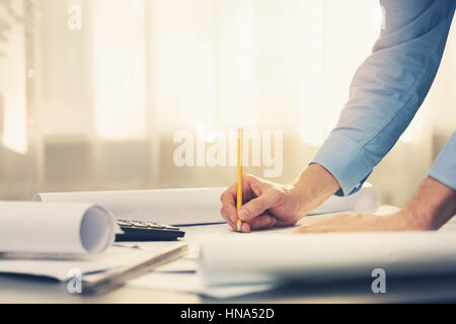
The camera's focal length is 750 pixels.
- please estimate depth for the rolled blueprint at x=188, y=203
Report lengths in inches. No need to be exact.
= 57
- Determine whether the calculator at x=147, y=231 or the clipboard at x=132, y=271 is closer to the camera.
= clipboard
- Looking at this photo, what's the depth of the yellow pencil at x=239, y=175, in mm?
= 1315
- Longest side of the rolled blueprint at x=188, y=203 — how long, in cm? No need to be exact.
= 66
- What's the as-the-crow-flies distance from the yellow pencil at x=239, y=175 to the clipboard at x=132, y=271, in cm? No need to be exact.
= 42
